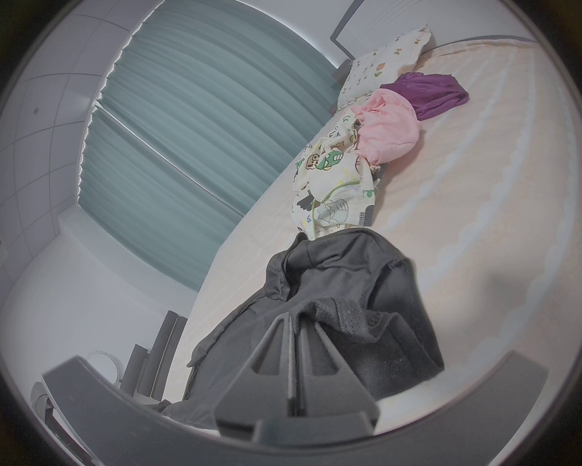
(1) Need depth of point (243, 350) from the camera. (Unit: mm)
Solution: 229 mm from the camera.
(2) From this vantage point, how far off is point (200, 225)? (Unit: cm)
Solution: About 166.7 cm from the camera.
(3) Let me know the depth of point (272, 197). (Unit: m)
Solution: That's 0.803 m.
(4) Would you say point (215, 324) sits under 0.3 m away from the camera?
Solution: No
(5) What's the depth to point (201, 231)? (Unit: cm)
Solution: Around 171.0 cm.
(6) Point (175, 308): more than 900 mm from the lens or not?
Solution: Yes
